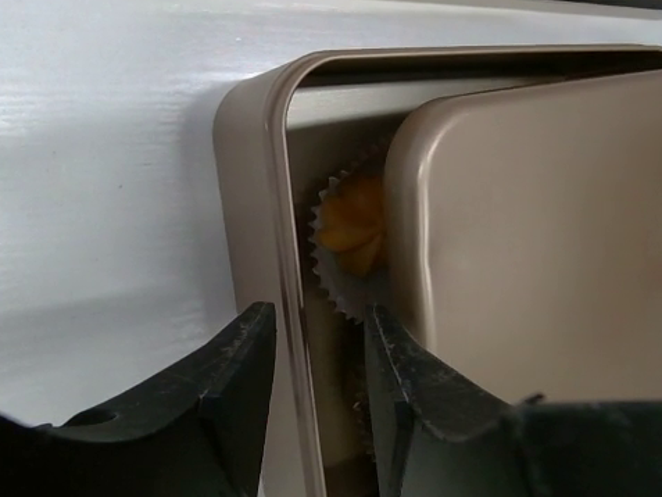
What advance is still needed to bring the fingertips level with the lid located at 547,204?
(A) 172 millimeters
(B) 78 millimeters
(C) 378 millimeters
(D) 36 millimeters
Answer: (D)
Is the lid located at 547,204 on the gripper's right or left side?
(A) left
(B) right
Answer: (B)
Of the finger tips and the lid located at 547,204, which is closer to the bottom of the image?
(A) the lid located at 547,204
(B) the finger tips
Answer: (B)
